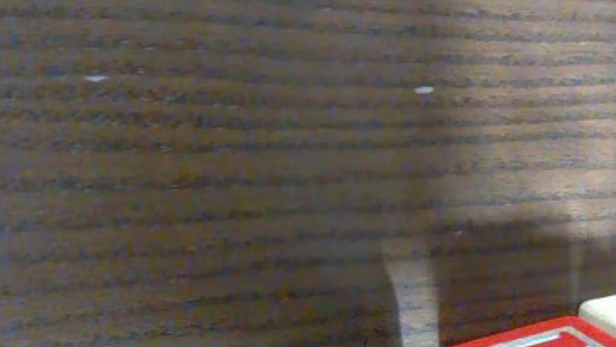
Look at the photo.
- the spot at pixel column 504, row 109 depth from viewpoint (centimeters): 9.8
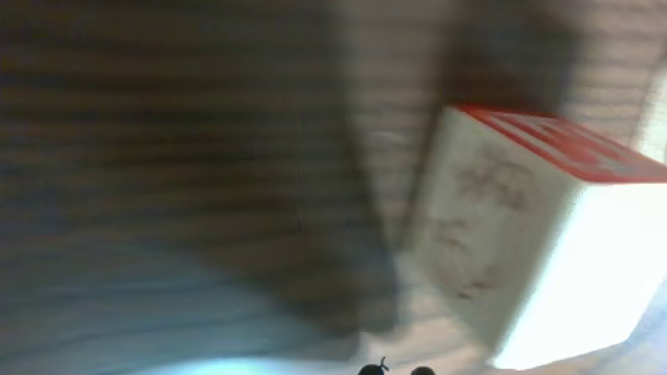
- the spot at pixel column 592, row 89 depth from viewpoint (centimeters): 9.2
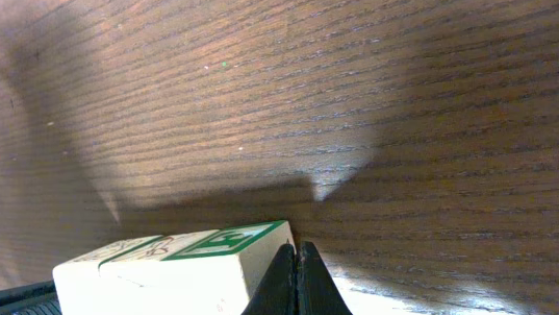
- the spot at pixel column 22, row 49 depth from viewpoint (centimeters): 17.6
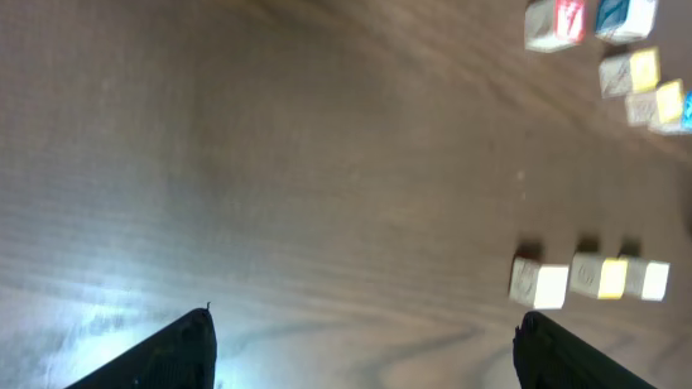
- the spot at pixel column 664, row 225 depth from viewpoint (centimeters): 39.9
